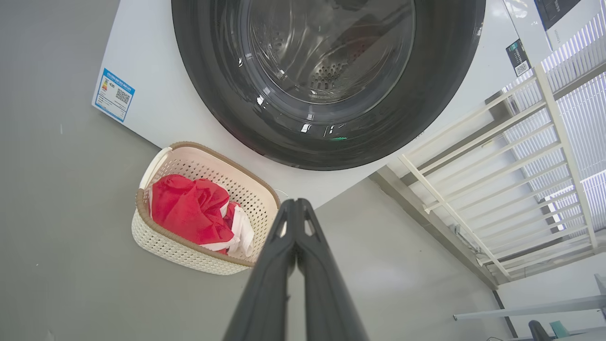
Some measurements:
<question>Please determine whether pixel x=132, y=262 is closer to the camera than pixel x=478, y=118.</question>
<answer>Yes</answer>
<question>Camera-to-pixel x=221, y=49 range? Reply in plain English.</question>
<answer>About 39.4 cm.</answer>
<question>Is pixel x=67, y=66 or is pixel x=515, y=48 the farther one from the camera? Reply in plain English.</question>
<answer>That's pixel x=67, y=66.</answer>
<question>How far is it from pixel x=67, y=66 over to pixel x=95, y=33? Reply in plain English.</question>
<answer>About 18.8 cm, straight-line.</answer>
<question>Say the depth of pixel x=95, y=33. Reply in plain English.</question>
<answer>It's roughly 65.8 cm from the lens.</answer>
